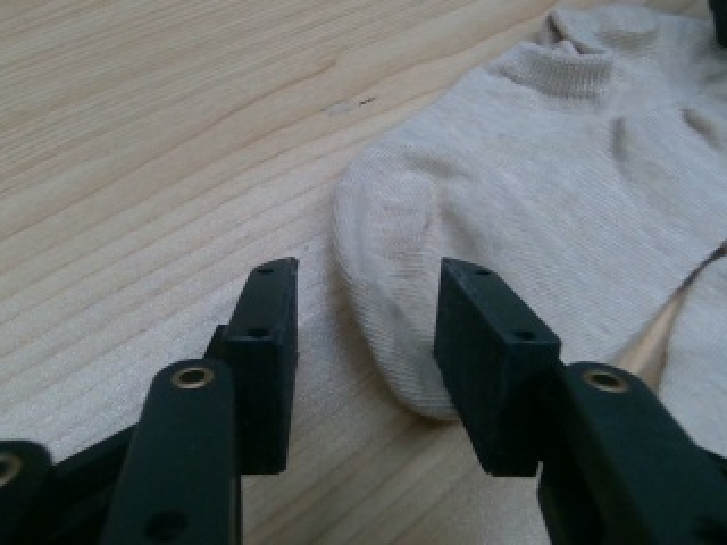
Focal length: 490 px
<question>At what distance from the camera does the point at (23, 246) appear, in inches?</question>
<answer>4.6 in</answer>
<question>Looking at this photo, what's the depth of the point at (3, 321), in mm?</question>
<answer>106 mm</answer>
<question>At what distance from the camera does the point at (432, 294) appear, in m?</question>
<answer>0.105 m</answer>
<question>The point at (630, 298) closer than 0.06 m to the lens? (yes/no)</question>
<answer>no</answer>
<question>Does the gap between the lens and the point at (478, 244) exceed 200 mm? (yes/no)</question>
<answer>no</answer>
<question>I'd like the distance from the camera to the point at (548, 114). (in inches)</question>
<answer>6.1 in</answer>
